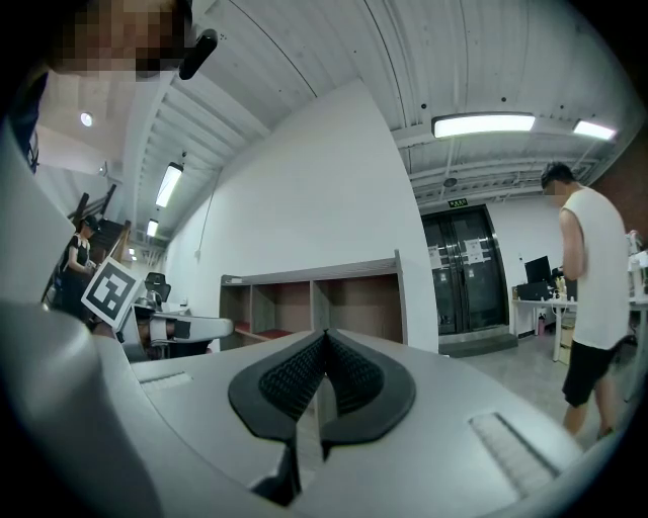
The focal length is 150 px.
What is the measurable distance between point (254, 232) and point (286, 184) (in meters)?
0.345

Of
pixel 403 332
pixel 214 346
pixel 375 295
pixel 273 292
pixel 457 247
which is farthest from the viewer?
pixel 457 247

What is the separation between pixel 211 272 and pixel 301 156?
3.810ft

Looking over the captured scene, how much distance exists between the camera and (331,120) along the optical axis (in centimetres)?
79.8

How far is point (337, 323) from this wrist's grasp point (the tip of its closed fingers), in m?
0.449

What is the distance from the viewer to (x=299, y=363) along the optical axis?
7.6 cm

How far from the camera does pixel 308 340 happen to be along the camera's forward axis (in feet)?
0.302

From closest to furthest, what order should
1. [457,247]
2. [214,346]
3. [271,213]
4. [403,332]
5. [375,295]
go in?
[403,332]
[375,295]
[271,213]
[214,346]
[457,247]

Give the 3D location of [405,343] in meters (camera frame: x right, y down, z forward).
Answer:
(0.180, 0.201, 0.298)

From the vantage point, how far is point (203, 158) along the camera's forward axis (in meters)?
1.529

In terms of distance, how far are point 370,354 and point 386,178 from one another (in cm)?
63.0

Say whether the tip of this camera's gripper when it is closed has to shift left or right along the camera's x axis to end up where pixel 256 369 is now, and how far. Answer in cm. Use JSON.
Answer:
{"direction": "left", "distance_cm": 2.5}

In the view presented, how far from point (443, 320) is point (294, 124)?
3.520 m

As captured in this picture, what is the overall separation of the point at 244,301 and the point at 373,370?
890mm

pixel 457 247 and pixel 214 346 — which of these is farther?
pixel 457 247

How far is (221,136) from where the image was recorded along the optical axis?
4.336 ft

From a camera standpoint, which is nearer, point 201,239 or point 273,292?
point 273,292

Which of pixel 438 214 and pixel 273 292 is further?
pixel 438 214

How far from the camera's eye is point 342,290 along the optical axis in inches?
21.00

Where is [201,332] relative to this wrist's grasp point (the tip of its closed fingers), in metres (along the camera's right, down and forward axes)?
(-0.141, 0.039, 0.034)

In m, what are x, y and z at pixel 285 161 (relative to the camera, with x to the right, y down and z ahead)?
(-0.278, -0.632, 0.910)

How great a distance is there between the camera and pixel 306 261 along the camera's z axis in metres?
0.638

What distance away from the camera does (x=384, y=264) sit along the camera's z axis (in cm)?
47.3

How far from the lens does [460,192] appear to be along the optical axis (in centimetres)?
221.0

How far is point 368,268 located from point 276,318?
18.42 inches

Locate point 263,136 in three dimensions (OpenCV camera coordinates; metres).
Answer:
(-0.625, -1.191, 1.228)

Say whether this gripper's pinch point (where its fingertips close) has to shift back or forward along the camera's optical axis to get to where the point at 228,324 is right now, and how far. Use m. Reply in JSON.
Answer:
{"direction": "forward", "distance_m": 0.065}
